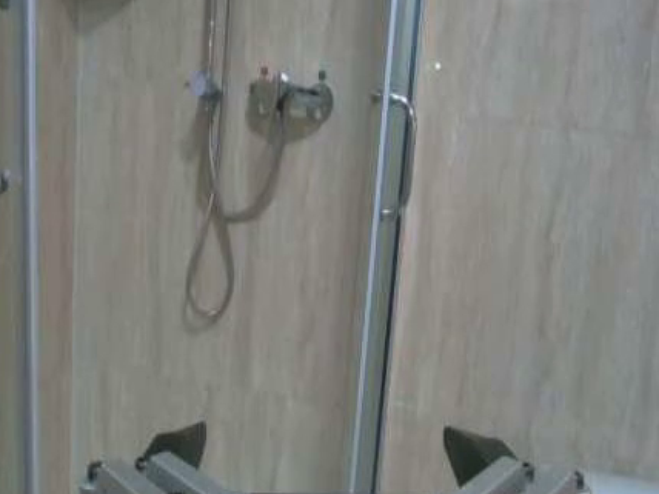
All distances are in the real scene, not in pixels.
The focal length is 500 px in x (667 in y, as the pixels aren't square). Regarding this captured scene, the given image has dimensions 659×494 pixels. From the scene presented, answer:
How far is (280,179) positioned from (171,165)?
28.6 centimetres

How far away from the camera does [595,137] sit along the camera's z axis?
1220 mm

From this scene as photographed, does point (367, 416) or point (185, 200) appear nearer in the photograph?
point (367, 416)

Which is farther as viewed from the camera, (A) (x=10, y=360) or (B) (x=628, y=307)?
(B) (x=628, y=307)

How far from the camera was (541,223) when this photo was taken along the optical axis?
4.064ft

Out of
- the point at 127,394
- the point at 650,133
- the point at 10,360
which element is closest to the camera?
the point at 10,360

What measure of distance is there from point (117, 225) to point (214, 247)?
0.265m

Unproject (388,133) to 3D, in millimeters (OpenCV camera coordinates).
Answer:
(97, -142, 852)

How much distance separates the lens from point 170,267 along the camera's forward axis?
1298 millimetres

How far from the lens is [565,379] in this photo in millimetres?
1255

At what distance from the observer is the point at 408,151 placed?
86.9cm

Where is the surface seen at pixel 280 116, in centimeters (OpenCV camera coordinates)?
(-12.3, -24.4, 125.7)

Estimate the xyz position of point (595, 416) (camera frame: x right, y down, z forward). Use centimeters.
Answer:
(64.9, 31.2, 125.6)

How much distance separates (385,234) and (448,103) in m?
0.480

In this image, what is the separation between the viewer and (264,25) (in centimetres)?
125.5

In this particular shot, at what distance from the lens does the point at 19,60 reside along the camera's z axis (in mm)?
524

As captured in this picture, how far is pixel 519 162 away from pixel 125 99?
990 mm

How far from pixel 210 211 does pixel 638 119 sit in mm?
1034

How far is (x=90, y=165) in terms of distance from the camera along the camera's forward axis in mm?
1294

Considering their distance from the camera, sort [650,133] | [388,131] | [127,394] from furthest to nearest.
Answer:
1. [127,394]
2. [650,133]
3. [388,131]

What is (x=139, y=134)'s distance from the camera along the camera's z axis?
50.51 inches

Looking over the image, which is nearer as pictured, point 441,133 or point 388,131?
point 388,131

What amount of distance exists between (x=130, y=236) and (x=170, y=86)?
1.015 feet
